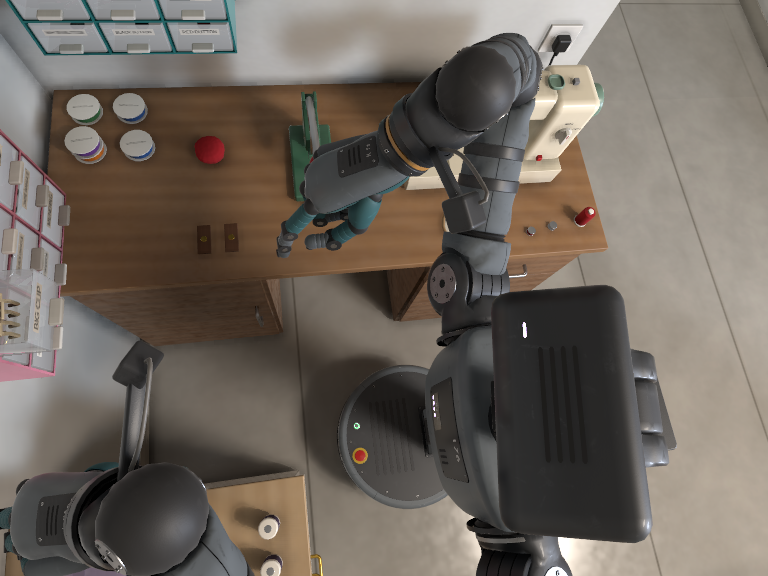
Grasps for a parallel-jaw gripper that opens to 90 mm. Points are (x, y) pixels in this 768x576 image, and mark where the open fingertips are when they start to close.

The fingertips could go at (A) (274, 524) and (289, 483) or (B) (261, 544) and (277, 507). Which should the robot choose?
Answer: B

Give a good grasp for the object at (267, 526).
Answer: [[257, 517], [281, 533]]

